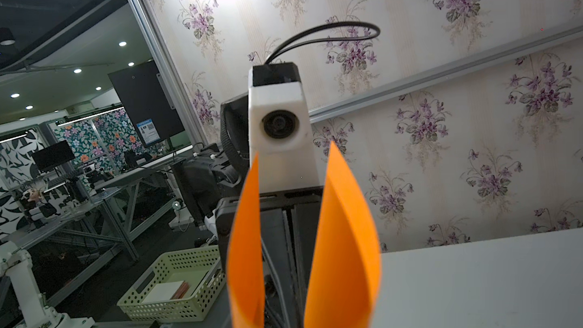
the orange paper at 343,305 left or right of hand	Right
